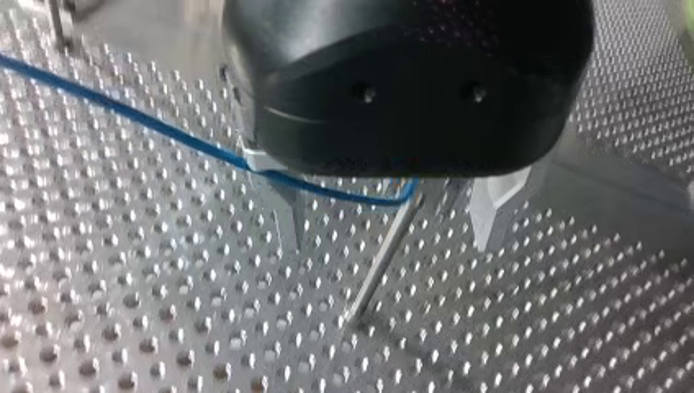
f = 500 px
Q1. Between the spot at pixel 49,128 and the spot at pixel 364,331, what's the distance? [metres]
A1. 0.249m.

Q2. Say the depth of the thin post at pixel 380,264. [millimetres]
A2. 260mm.

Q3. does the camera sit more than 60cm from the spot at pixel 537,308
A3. No.

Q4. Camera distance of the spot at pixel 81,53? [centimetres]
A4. 39.0cm.

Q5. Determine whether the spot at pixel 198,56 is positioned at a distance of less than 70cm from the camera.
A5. Yes.

